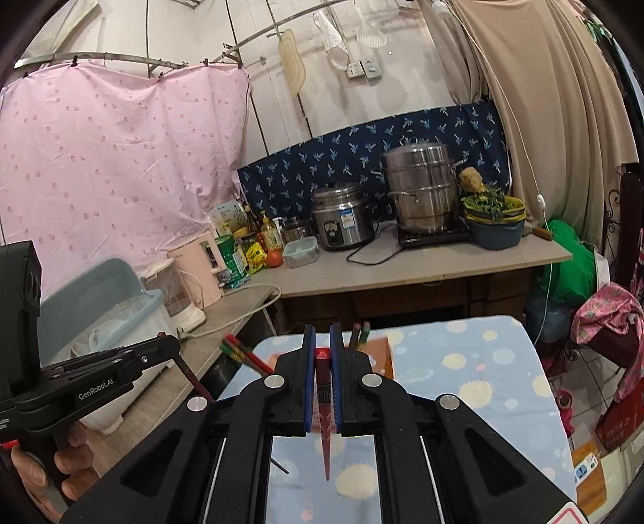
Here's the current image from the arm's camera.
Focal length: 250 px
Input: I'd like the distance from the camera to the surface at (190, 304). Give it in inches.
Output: 29.2 inches.
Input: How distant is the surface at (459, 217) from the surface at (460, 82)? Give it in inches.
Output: 29.1 inches.
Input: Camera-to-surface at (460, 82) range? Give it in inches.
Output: 32.5 inches.
